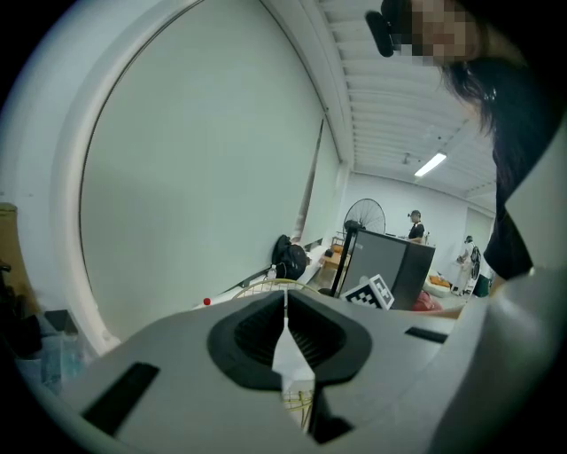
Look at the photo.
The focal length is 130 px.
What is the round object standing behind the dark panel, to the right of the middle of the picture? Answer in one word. Fan
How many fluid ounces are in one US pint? 16 fluid ounces
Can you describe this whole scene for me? This is a fisheye view of a white-walled indoor workspace, with grey and black gripper parts filling the foreground. A large pale green-grey panel covers much of the left side, and a person in dark clothes leans in from the right. Farther back are a dark grey partition, a black-and-white patterned marker and other people.
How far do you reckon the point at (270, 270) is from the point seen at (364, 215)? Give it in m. 1.27 metres
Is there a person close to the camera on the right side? Yes, someone with dark hair and dark clothing is leaning in at the upper right.
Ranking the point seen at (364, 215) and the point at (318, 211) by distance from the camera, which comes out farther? The point at (318, 211)
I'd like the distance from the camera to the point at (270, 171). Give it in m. 0.88 metres
